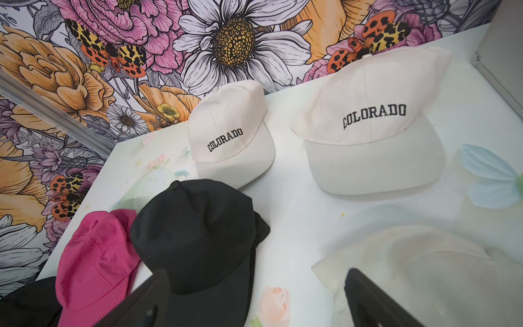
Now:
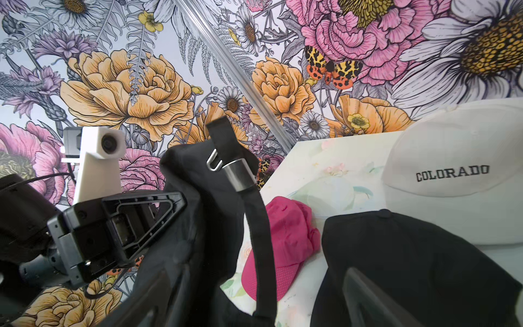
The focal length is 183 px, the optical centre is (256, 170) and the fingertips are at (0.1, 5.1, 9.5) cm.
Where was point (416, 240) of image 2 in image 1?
[196, 196]
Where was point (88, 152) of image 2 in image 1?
out of view
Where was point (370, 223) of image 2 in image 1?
[164, 199]
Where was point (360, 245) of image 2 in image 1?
[156, 223]
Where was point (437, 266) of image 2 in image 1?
[209, 210]
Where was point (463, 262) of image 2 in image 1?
[223, 199]
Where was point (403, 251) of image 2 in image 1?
[186, 210]
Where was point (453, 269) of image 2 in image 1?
[218, 207]
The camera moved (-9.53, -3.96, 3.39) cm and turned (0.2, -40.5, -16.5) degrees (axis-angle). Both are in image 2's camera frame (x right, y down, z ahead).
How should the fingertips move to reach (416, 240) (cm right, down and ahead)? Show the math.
Match in image 1: (196, 196)
Lens distortion: small
Without the rotation = (196, 196) rotated by (-0.2, 40.5, 16.5) degrees = (324, 198)
Parallax in x = 324 - 416 = -92 px
Pixels from centre = 324 - 256 = 68 px
Depth = (focal length * move right - pixels from centre * move ahead) / parallax = (183 * (-9.53) - 68 * 3.39) / (-92) = (-1743.99 - 230.52) / (-92) = -1974.51 / (-92) = 21.5 cm
Right of the camera: about 18.9 cm
Down from the camera: about 7.6 cm
From the fingertips = (right, down, depth) - fingertips = (18.9, 7.6, 21.5) - (0.1, 5.1, 9.5) = (18.8, 2.5, 12.0) cm
Would the fingertips close on that exact spot? no
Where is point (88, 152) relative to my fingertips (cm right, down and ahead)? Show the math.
Match in image 1: out of view, so can't triangulate
Depth by eye: about 19.4 cm
Right of the camera = (x - centre x) * depth / focal length = (88 - 256) * 19.4 / 183 = -17.8 cm
Down from the camera = (y - centre y) * depth / focal length = (152 - 170) * 19.4 / 183 = -1.9 cm
From the fingertips = (right, down, depth) - fingertips = (-17.8, -1.9, 19.4) - (0.1, 5.1, 9.5) = (-17.9, -7.0, 9.9) cm
Would the fingertips close on that exact spot? no
